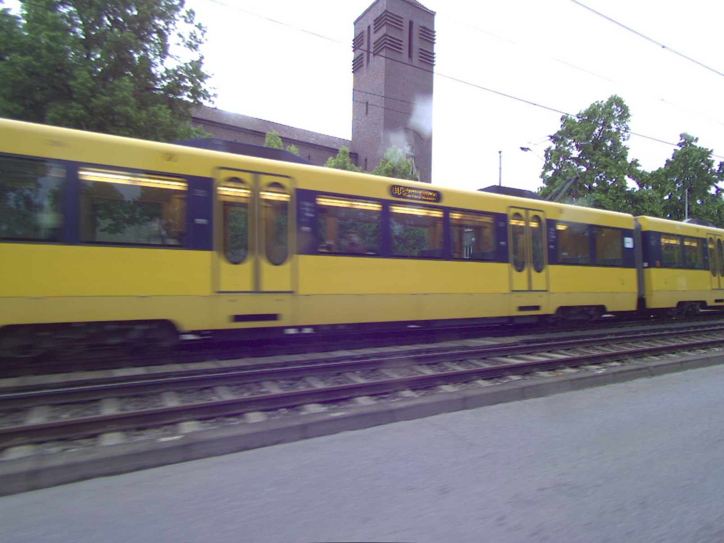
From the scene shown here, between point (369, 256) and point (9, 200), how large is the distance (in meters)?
5.86

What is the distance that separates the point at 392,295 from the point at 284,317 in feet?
7.73

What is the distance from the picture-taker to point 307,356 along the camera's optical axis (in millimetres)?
8129

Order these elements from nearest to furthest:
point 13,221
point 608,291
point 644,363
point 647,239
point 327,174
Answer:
point 13,221 → point 644,363 → point 327,174 → point 608,291 → point 647,239

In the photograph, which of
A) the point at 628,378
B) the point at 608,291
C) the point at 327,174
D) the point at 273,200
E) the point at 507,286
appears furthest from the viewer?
the point at 608,291

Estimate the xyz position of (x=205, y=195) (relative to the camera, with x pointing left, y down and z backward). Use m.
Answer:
(3.39, -1.58, -9.67)

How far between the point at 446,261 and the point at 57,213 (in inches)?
291

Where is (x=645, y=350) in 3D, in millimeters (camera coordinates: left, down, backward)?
(-5687, 1514, -8888)

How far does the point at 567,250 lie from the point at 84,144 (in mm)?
11552

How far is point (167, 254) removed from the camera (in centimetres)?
720

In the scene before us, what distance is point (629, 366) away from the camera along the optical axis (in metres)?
6.95

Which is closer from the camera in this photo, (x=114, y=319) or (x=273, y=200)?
(x=114, y=319)

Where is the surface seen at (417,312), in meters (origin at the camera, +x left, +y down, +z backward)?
(-1.22, 0.88, -9.76)

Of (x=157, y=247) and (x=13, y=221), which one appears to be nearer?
(x=13, y=221)

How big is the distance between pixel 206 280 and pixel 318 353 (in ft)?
7.80

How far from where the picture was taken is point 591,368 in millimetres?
6754

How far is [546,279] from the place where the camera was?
39.2 feet

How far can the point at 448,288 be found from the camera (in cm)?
1022

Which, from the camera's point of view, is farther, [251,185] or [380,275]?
[380,275]

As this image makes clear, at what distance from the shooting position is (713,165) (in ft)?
154

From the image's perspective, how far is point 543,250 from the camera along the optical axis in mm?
12069

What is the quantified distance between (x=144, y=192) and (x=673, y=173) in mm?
53012

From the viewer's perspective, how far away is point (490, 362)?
27.1 feet
